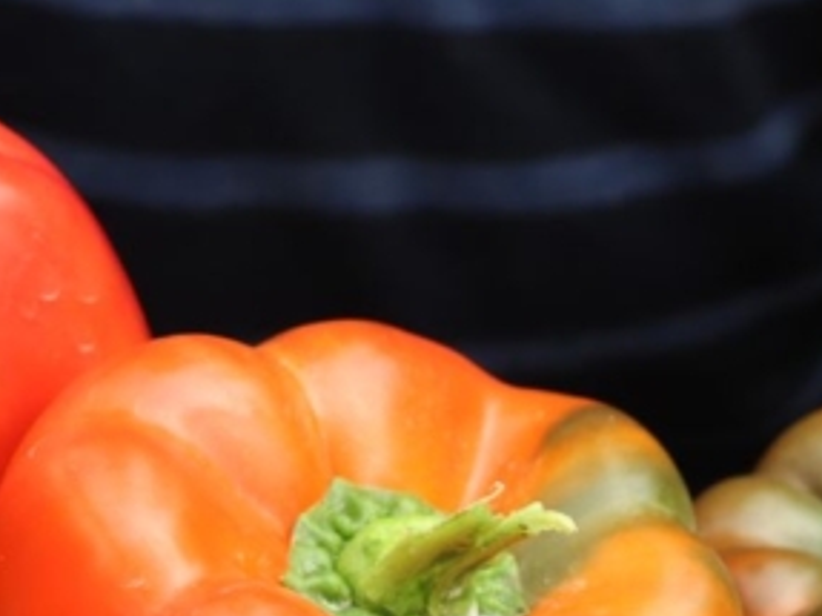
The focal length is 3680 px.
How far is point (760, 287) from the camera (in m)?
0.584
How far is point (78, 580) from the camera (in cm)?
41.7
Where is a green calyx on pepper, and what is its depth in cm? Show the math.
Pixel: (413, 571)
Opposite edges: (287, 560), (519, 580)
Span in the image = √((519 − 287)² + (580 − 560)²) = 233 px
Physical span ≈ 2.7 cm
Distance = focal length × physical span / span in the image = 3680 × 2.7 / 233 = 42.6 cm
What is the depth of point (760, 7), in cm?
54.8
